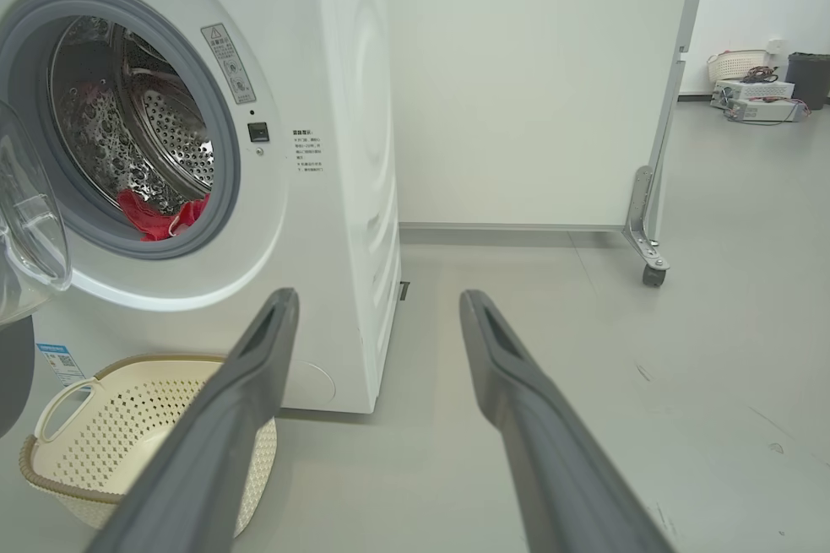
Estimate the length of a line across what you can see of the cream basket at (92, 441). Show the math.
Physical size: about 23.1 cm
Edge pixels: (53, 495), (154, 356)
Size in the image = sqrt((154 - 53)^2 + (495 - 356)^2) = 172 px
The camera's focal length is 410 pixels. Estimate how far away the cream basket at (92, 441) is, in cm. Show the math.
Depth = focal length * physical size / size in the image = 410 * 23.1 / 172 = 55.1 cm
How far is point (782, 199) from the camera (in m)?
1.295
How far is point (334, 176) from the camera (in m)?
0.458
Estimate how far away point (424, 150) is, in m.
1.020
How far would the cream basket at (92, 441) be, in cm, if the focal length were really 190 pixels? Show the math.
Depth = focal length * physical size / size in the image = 190 * 23.1 / 172 = 25.5 cm
